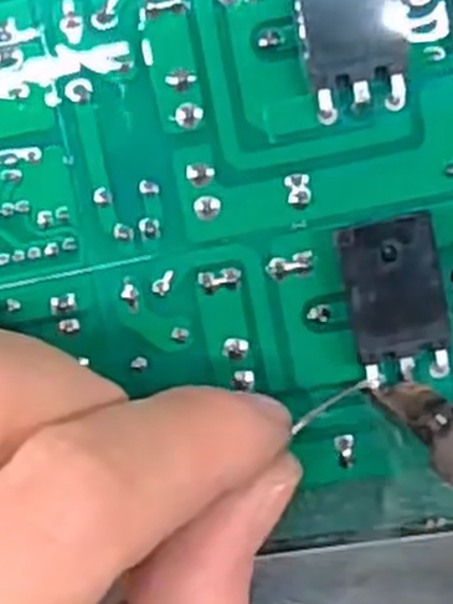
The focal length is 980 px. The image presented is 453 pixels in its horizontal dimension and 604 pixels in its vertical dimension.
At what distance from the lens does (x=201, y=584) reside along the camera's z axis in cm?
13.2

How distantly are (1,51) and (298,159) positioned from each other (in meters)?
0.049

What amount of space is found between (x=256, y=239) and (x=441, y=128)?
34 millimetres

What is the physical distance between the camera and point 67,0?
15.0cm

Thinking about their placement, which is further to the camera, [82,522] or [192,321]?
[192,321]

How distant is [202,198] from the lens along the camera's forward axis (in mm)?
156

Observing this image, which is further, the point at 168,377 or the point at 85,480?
the point at 168,377

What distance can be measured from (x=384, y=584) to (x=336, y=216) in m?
0.077

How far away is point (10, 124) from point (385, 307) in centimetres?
6.6

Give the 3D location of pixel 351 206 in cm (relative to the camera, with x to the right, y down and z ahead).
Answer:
(2.0, -1.5, 15.7)

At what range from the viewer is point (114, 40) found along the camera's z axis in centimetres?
15.2

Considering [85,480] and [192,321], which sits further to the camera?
[192,321]

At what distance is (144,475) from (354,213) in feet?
0.215

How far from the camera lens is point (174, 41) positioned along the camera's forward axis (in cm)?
15.2

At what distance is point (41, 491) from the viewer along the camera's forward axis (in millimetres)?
104

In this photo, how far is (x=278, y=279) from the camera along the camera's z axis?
0.159 m

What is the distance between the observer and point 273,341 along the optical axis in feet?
0.527

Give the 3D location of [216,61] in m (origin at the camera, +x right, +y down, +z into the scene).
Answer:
(-0.002, -0.038, 0.152)

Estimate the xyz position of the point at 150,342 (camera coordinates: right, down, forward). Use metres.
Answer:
(-0.013, 0.007, 0.160)

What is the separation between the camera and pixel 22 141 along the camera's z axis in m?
0.154
